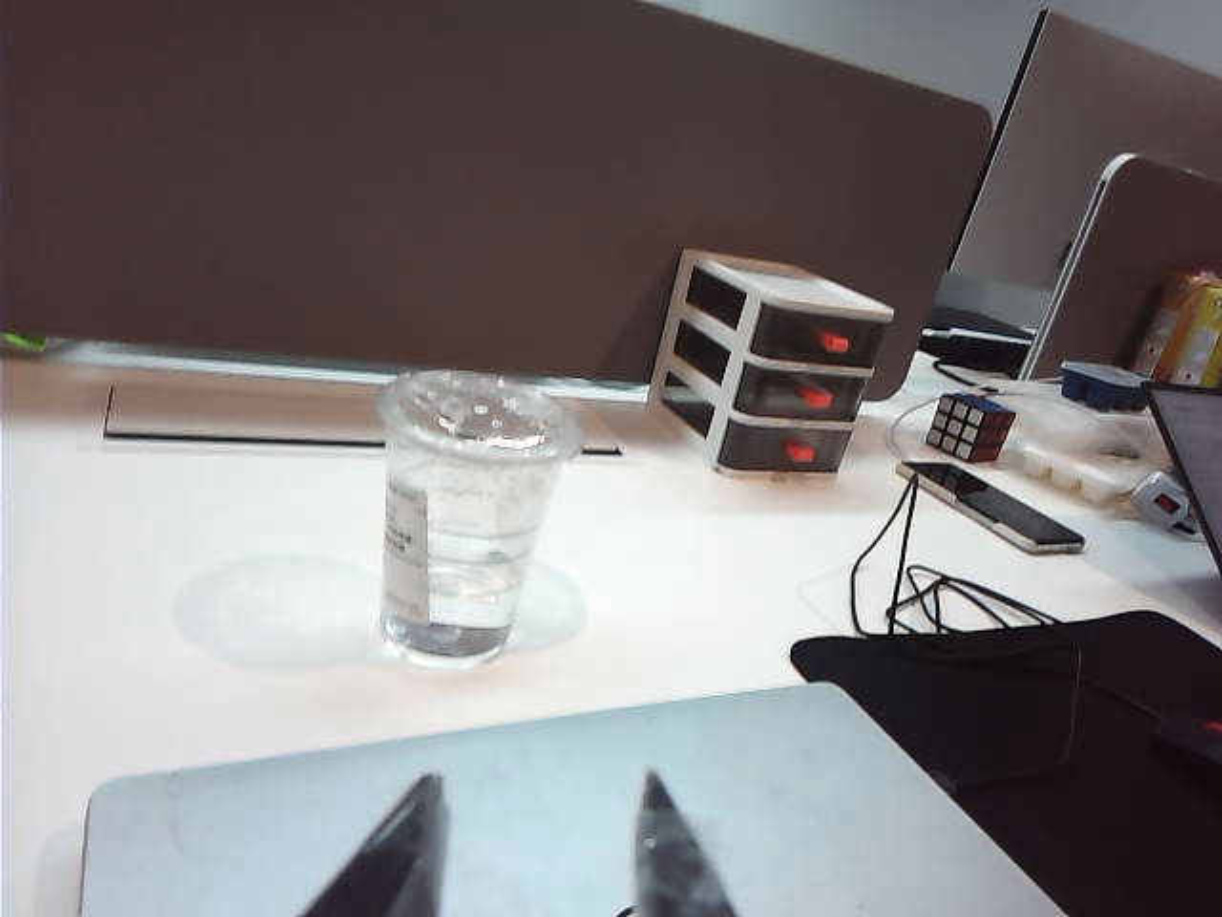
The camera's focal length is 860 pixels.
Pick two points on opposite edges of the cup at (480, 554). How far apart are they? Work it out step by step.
Physical size ≈ 13.9 cm
Edges: (480, 375), (480, 661)
Apparent size = 661 − 375 = 286 px
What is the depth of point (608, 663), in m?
0.45
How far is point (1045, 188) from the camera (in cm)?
130.0
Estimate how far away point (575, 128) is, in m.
0.72
